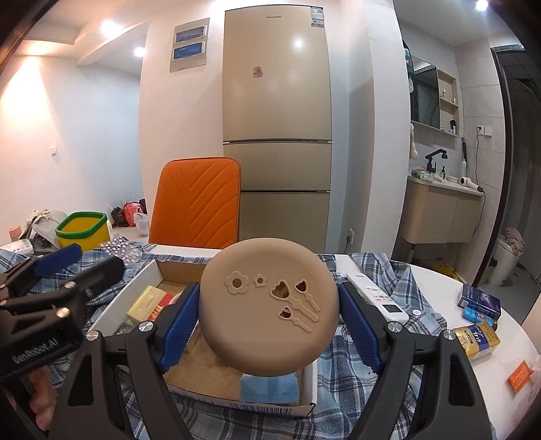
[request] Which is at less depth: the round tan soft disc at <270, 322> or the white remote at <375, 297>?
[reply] The round tan soft disc
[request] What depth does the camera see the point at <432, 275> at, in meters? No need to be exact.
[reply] 0.31 meters
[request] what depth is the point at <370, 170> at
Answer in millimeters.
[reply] 1035 millimeters
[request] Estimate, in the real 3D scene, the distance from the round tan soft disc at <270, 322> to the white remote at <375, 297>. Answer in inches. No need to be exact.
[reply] 8 inches
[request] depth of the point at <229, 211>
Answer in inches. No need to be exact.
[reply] 22 inches
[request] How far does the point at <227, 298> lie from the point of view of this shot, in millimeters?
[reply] 104 millimeters
